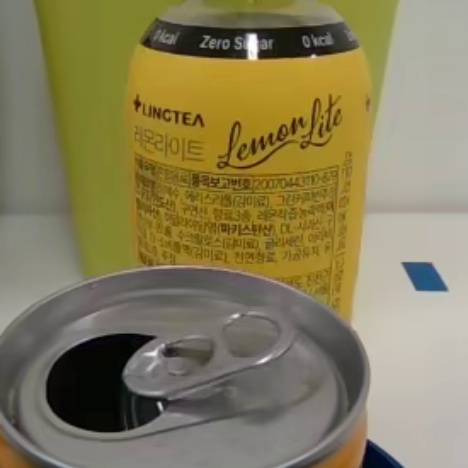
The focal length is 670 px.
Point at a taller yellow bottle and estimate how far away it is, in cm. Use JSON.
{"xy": [257, 121], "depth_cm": 14.4}
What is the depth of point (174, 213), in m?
0.16
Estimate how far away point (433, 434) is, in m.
0.27
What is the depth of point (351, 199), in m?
0.16
